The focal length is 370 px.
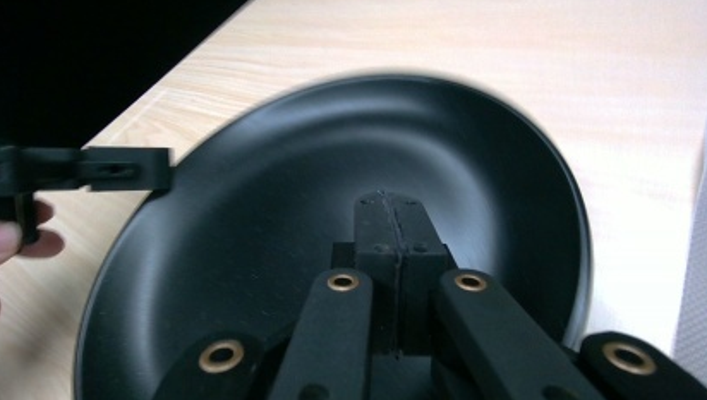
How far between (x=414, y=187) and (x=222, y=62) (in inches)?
11.93

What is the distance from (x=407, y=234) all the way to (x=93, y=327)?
0.543ft

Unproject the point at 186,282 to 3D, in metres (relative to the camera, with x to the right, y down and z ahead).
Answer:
(-0.088, 0.043, 0.194)

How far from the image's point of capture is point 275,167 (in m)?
0.222

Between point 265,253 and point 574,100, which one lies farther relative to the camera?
point 574,100

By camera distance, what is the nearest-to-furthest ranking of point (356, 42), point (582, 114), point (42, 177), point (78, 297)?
1. point (42, 177)
2. point (582, 114)
3. point (78, 297)
4. point (356, 42)

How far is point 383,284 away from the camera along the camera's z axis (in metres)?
0.078

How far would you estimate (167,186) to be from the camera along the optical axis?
204mm

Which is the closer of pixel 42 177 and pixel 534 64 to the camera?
pixel 42 177

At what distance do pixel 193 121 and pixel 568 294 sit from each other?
12.89 inches

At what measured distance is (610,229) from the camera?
169mm

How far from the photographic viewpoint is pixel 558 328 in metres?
0.098

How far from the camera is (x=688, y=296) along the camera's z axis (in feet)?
0.474

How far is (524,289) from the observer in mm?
128

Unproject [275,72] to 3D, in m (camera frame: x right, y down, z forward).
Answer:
(-0.073, -0.119, 0.348)

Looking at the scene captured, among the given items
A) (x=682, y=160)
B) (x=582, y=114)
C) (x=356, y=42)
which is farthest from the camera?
(x=356, y=42)

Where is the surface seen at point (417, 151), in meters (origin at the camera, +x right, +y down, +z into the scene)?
(0.034, -0.026, 0.198)

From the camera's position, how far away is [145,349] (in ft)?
0.566

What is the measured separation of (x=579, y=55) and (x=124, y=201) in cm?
35.0

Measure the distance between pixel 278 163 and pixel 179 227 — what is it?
66 mm

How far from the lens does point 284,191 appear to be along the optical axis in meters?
0.214

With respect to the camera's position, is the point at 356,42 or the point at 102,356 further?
the point at 356,42

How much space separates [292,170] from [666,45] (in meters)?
0.241
